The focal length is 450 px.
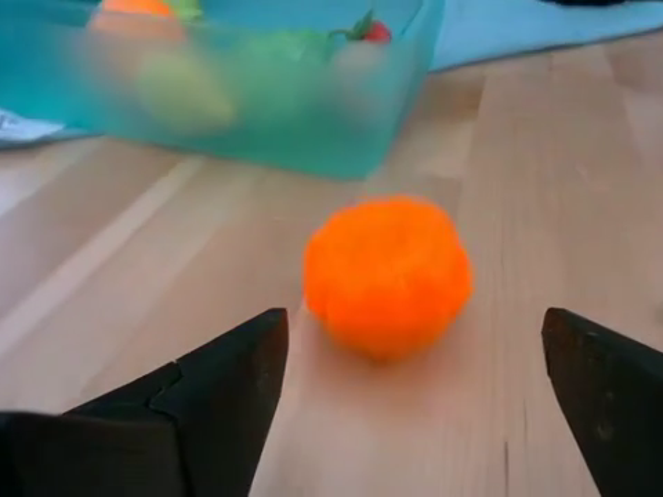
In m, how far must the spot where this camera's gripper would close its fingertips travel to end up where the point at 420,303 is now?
0.013

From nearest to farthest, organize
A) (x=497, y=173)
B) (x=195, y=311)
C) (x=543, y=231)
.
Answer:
(x=195, y=311) < (x=543, y=231) < (x=497, y=173)

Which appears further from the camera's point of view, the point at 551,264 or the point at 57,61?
the point at 57,61

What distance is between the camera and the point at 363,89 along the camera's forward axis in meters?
0.181

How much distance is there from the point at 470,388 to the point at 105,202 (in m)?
0.171

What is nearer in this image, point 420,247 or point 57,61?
point 420,247

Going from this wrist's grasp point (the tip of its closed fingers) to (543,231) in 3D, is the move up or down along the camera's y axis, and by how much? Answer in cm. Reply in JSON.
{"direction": "up", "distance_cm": 2.8}

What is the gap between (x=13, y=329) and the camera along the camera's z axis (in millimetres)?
154

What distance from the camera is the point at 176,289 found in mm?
166

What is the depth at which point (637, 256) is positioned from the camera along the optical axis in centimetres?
17.2

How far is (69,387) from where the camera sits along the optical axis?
0.451 feet

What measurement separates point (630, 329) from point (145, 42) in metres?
0.222

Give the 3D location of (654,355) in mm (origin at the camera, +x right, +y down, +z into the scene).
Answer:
(57, 19, 74)

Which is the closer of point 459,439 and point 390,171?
point 459,439

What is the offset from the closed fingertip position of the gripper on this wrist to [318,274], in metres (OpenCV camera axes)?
(-0.023, -0.013, 0.020)

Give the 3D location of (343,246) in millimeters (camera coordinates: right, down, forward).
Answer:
(4, -1, 127)

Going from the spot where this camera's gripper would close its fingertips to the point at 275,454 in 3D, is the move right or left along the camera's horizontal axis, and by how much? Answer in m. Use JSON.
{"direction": "left", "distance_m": 0.035}

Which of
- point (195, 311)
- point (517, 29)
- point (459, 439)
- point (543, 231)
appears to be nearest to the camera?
point (459, 439)

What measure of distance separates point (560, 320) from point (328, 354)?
73 mm

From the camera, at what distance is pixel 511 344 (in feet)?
0.468

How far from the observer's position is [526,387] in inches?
5.15

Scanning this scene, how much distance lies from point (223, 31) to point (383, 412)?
0.510ft

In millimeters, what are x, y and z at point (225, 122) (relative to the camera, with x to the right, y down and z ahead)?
(-49, -59, 214)

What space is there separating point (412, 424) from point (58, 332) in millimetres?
117

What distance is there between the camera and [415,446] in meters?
0.119

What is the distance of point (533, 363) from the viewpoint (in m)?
0.137
